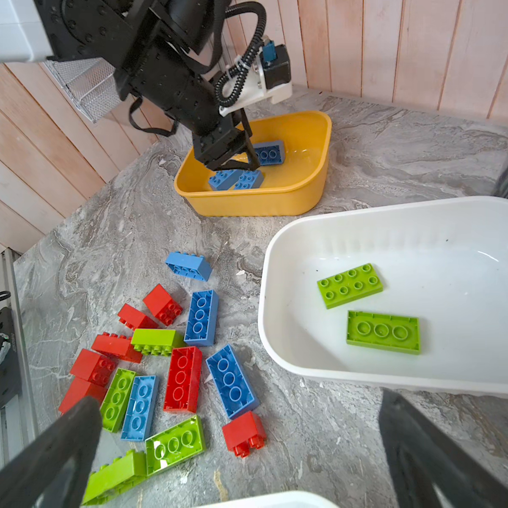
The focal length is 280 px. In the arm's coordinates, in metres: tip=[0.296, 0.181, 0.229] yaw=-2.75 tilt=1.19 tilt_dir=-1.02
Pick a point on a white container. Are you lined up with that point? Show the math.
White container: at (479, 269)
Going straight down, the gripper lands at: (318, 464)
Gap right in the picture ≈ 0.190 m
Gap up in the picture ≈ 0.146 m
Picture right, in the arm's axes = (cos(yaw), sin(yaw)) = (cos(-2.75), sin(-2.75)) = (-0.924, -0.382)
Picture up, in the arm's axes = (-sin(yaw), cos(yaw)) = (0.382, -0.924)
Move = gap right · picture right + gap up · picture up = 0.190 · (-0.924, -0.382) + 0.146 · (0.382, -0.924) = (-0.120, -0.207) m
Goal = tip + move = (0.296, 0.181) + (-0.120, -0.207) = (0.176, -0.026) m
Distance to move = √((-0.120)² + (-0.207)²) = 0.239 m
Lined up (within 0.02 m)? 0.239 ≥ 0.02, so no
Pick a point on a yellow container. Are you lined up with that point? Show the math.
Yellow container: at (290, 193)
Going straight down, the gripper lands at: (318, 464)
Gap right in the picture ≈ 0.022 m, after correcting for the viewing angle (in raw pixels, the point is left of the landing spot)
Gap up in the picture ≈ 0.268 m
Picture right, in the arm's axes = (cos(yaw), sin(yaw)) = (cos(-2.75), sin(-2.75)) = (-0.924, -0.382)
Picture up, in the arm's axes = (-sin(yaw), cos(yaw)) = (0.382, -0.924)
Move = gap right · picture right + gap up · picture up = 0.022 · (-0.924, -0.382) + 0.268 · (0.382, -0.924) = (0.082, -0.256) m
Goal = tip + move = (0.296, 0.181) + (0.082, -0.256) = (0.378, -0.075) m
Distance to move = √(0.082² + (-0.256)²) = 0.269 m
Lined up (within 0.02 m)? 0.269 ≥ 0.02, so no
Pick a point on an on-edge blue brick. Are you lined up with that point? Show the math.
On-edge blue brick: at (200, 334)
Going straight down, the gripper lands at: (318, 464)
Gap right in the picture ≈ -0.117 m
Gap up in the picture ≈ 0.125 m
Picture right, in the arm's axes = (cos(yaw), sin(yaw)) = (cos(-2.75), sin(-2.75)) = (-0.924, -0.382)
Picture up, in the arm's axes = (-sin(yaw), cos(yaw)) = (0.382, -0.924)
Move = gap right · picture right + gap up · picture up = -0.117 · (-0.924, -0.382) + 0.125 · (0.382, -0.924) = (0.156, -0.071) m
Goal = tip + move = (0.296, 0.181) + (0.156, -0.071) = (0.452, 0.110) m
Distance to move = √(0.156² + (-0.071)²) = 0.171 m
Lined up (within 0.02 m)? 0.171 ≥ 0.02, so no
